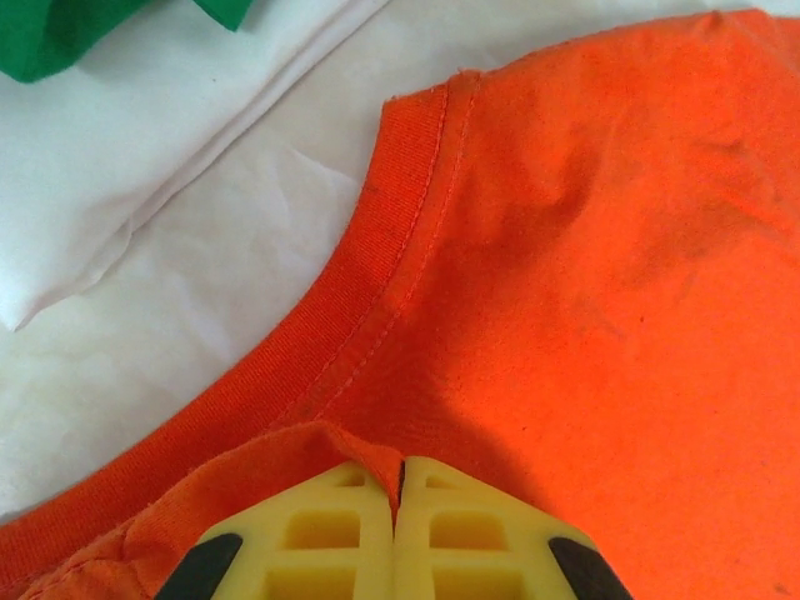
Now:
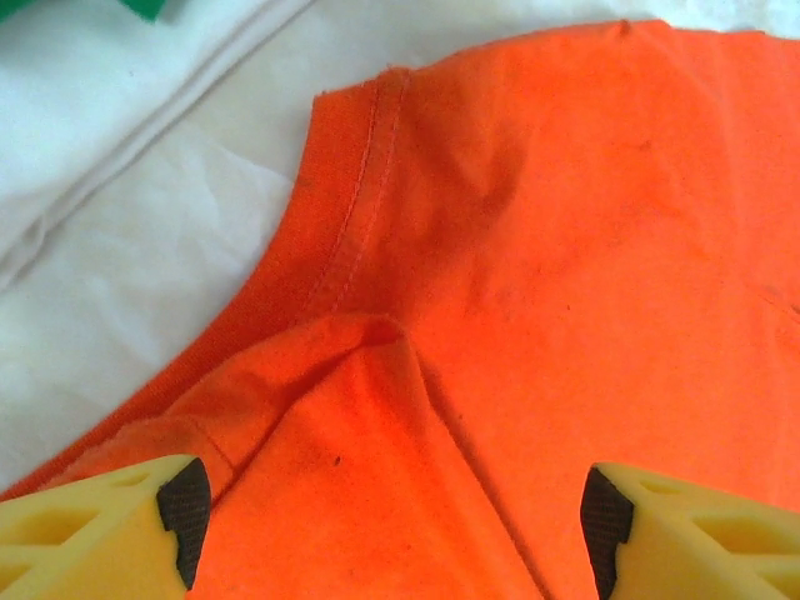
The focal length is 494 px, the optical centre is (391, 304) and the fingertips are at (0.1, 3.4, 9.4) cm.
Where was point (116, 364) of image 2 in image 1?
[192, 358]
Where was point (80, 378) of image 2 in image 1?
[160, 370]
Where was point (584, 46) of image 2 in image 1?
[669, 41]
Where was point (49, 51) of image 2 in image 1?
[143, 63]
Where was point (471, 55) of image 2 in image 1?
[546, 55]
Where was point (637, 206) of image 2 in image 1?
[723, 212]
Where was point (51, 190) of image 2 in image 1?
[139, 194]
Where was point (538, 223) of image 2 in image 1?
[612, 230]
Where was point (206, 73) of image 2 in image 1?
[282, 79]
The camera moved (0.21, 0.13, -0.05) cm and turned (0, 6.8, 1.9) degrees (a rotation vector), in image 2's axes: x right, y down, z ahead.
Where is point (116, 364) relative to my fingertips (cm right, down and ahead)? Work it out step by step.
Same point in image 1: (192, 358)
Lens distortion: small
With the camera's turn undone = (192, 358) rotated by (0, -6.8, -1.9) degrees = (122, 369)
Shift in x = 122 − 116 = 6 px, too small to triangulate
Depth by eye ≈ 13.2 cm
Right of the camera = (x − centre x) × depth ÷ focal length = (116 − 391) × 13.2 ÷ 494 = -7.3 cm
Down from the camera = (y − centre y) × depth ÷ focal length = (364 − 304) × 13.2 ÷ 494 = 1.6 cm
From the fingertips = (right, down, depth) − fingertips = (-7.3, 1.6, 13.2) − (0.1, 3.4, 9.4) = (-7.4, -1.8, 3.8) cm
Would closing now pinch that exact spot? no
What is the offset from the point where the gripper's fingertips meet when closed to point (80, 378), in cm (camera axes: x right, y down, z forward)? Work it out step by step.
Same point in image 1: (160, 370)
Lens distortion: small
With the camera's turn undone = (160, 370) rotated by (0, -6.8, -1.9) degrees = (87, 384)
Shift in x = 87 − 80 = 7 px, too small to triangulate
Depth by eye ≈ 12.9 cm
Right of the camera = (x − centre x) × depth ÷ focal length = (80 − 391) × 12.9 ÷ 494 = -8.1 cm
Down from the camera = (y − centre y) × depth ÷ focal length = (378 − 304) × 12.9 ÷ 494 = 1.9 cm
From the fingertips = (right, down, depth) − fingertips = (-8.1, 1.9, 12.9) − (0.1, 3.4, 9.4) = (-8.2, -1.5, 3.5) cm
Would closing now pinch that exact spot? no
